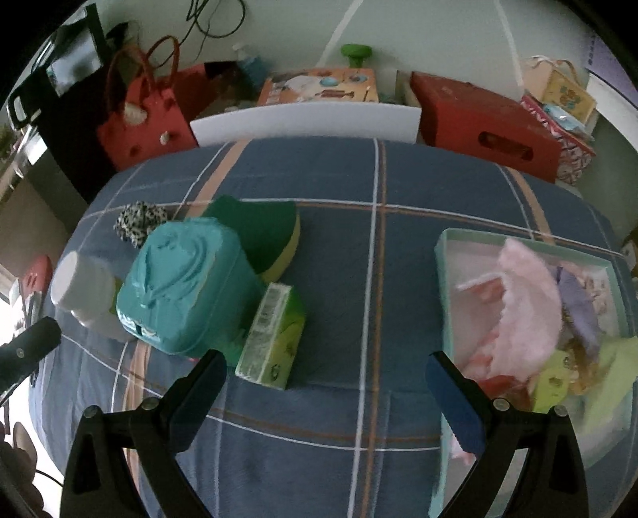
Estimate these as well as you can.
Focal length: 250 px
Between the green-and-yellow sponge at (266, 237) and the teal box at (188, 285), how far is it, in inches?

About 3.6 inches.

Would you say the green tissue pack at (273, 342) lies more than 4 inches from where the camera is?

yes

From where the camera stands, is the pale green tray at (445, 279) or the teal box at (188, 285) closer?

The teal box, I think.

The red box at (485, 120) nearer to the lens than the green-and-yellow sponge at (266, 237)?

no

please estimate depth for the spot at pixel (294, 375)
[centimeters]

Close to 17.2 centimeters.

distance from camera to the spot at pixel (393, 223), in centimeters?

I'd say 23.1 centimeters.

